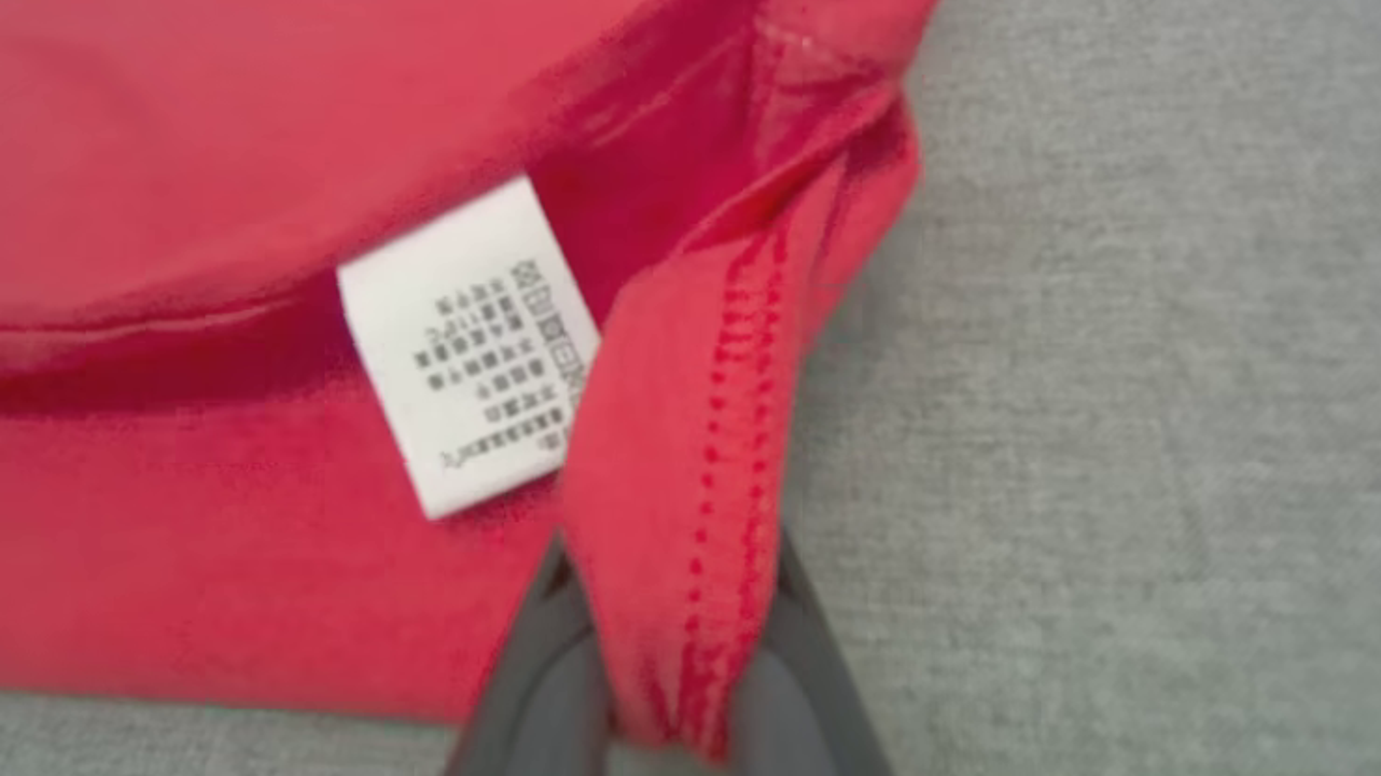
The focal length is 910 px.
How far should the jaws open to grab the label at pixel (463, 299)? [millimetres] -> 25 mm
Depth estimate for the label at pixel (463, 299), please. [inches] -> 3.9 in
